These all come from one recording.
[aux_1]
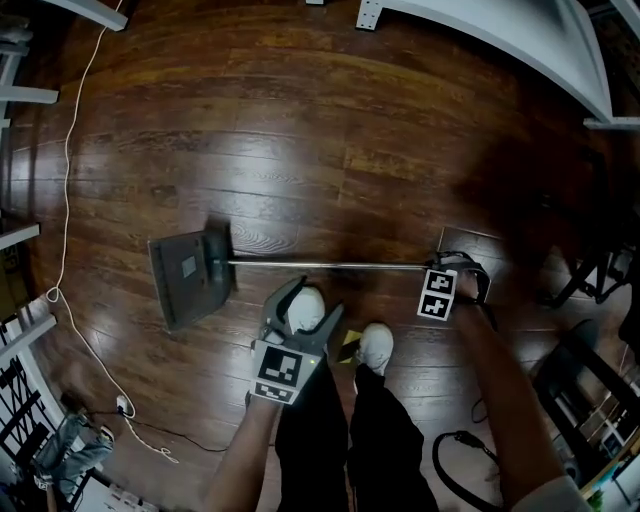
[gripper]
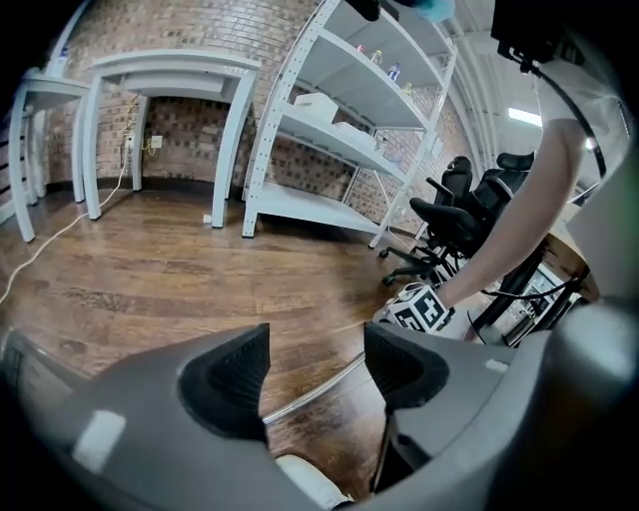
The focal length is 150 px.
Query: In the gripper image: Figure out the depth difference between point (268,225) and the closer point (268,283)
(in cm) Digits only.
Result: 38.2
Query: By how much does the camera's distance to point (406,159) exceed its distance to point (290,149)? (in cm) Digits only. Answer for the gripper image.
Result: 51.7
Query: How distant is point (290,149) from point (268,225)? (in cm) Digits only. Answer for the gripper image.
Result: 68.0
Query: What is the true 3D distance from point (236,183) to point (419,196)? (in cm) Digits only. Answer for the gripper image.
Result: 253.8
